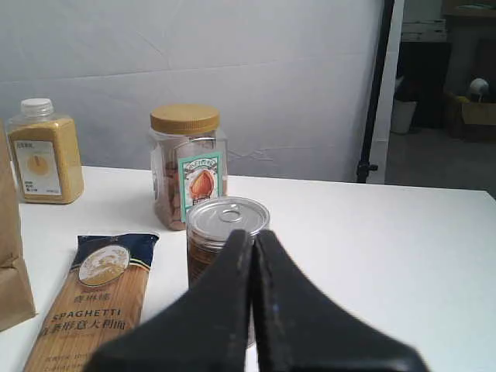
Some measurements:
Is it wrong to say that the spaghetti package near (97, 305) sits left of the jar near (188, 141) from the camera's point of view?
No
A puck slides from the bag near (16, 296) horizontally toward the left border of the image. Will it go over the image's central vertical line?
No
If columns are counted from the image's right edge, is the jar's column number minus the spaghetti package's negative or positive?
Negative
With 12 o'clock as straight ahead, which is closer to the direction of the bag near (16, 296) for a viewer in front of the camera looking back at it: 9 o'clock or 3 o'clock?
3 o'clock
